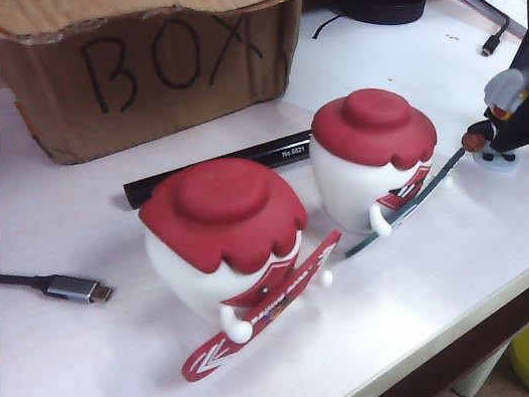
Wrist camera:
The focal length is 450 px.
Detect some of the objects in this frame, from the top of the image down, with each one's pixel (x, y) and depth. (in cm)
- small penguin figurine: [371, 151]; 21.4 cm
- small penguin figurine: [222, 234]; 17.0 cm

